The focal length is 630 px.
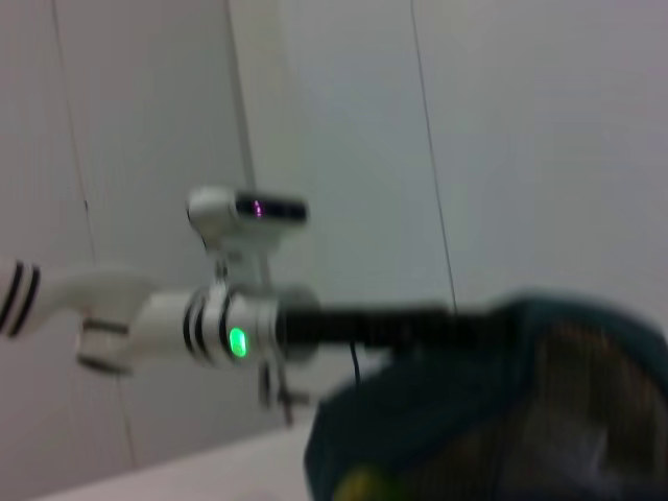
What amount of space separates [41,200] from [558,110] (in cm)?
100.4

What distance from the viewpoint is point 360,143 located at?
0.90 m

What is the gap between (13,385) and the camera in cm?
123.5

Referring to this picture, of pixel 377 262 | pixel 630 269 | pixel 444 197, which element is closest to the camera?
pixel 630 269

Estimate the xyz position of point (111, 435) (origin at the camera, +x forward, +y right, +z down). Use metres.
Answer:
(1.307, -0.471, 0.376)

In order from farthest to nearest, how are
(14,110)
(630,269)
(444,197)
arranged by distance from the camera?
(14,110)
(444,197)
(630,269)

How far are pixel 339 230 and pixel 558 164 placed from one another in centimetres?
48.0

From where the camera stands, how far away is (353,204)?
954mm

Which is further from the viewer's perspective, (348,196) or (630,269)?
(348,196)

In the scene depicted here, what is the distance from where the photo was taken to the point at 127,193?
4.160 ft

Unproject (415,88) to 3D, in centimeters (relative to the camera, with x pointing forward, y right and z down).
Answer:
(75.7, 8.9, -19.7)

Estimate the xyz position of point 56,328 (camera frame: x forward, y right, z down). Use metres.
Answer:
(1.252, -0.558, 0.148)

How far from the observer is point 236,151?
1334 mm

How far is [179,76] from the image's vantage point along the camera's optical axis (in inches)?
50.32

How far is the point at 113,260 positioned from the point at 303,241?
40.5 cm

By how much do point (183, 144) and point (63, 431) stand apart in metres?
0.62

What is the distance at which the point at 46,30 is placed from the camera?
3.895 feet

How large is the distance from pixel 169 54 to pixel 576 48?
933mm

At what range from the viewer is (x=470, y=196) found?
70.6cm

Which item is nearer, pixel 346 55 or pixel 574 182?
pixel 574 182

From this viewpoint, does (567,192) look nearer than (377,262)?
Yes

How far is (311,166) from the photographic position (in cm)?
106.3

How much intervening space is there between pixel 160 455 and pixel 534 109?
1093 millimetres
